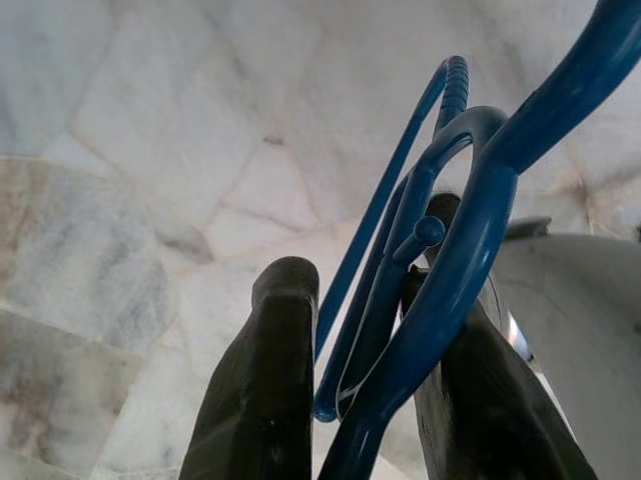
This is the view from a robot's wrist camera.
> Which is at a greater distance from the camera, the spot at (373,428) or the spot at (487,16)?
the spot at (487,16)
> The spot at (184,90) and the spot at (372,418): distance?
70.7 cm
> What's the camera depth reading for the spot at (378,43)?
60.0 cm
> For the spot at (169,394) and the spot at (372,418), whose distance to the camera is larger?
the spot at (169,394)
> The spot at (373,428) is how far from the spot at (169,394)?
82.0 cm
